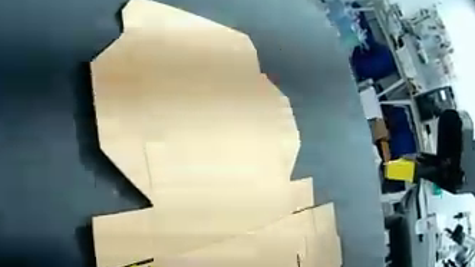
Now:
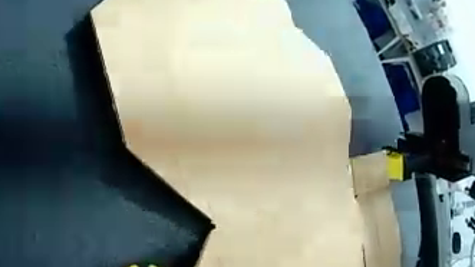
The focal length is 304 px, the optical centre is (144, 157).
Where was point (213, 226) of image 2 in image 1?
[156, 208]
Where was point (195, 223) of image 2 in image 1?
[145, 204]
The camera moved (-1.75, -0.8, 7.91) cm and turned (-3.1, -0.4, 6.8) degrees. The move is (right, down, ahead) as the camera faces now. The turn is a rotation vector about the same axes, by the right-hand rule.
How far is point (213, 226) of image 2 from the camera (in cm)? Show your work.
In image 1: (156, 208)
Lens distortion: small
Without the rotation = (156, 208) rotated by (3.1, 0.4, -6.8) degrees = (163, 189)
Parallax in x = 163 - 213 = -50 px
Pixels from centre = 163 - 144 = 19 px
Depth = (focal length * move right - pixels from centre * move ahead) / parallax = (304 * (-1.75) - 19 * 7.91) / (-50) = (-532 - 150.29) / (-50) = -682.29 / (-50) = 13.6 cm
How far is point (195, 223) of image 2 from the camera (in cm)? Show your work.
In image 1: (145, 204)
Lens distortion: small
Without the rotation = (145, 204) rotated by (3.1, 0.4, -6.8) degrees = (152, 187)
Parallax in x = 152 - 195 = -43 px
Pixels from centre = 152 - 144 = 8 px
Depth = (focal length * move right - pixels from centre * move ahead) / parallax = (304 * (-1.75) - 8 * 7.91) / (-43) = (-532 - 63.28) / (-43) = -595.28 / (-43) = 13.8 cm
